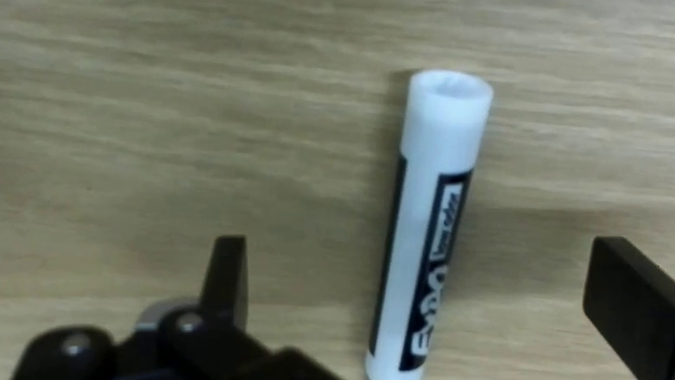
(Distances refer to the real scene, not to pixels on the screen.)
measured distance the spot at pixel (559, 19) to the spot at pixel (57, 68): 0.117 m
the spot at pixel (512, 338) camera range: 0.193 m
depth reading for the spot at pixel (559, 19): 0.145 m
